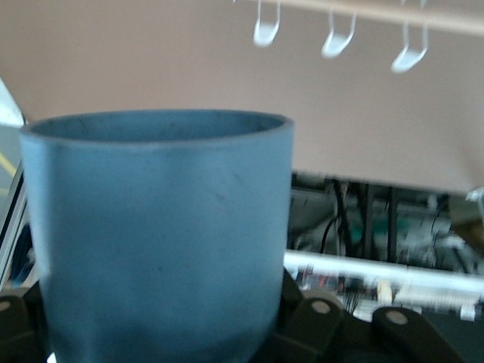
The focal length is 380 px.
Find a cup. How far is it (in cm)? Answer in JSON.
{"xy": [158, 227], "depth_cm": 8.0}
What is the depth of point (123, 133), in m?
0.139
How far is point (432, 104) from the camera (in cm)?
66.6
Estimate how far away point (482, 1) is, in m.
0.472
